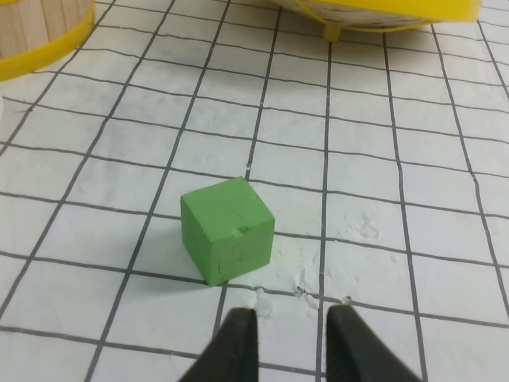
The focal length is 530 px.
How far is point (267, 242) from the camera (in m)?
0.257
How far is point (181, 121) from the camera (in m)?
0.353
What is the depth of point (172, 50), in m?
0.417
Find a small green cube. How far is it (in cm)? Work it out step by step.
Position in the image: (226, 215)
Edge pixels: (211, 186), (246, 272)
Size in pixels = sqrt((246 - 211)^2 + (272 - 186)^2) = 93 px
Real size ≈ 4.6 cm
Distance from the camera = focal length * real size / size in pixels = 530 * 4.6 / 93 = 26.2 cm
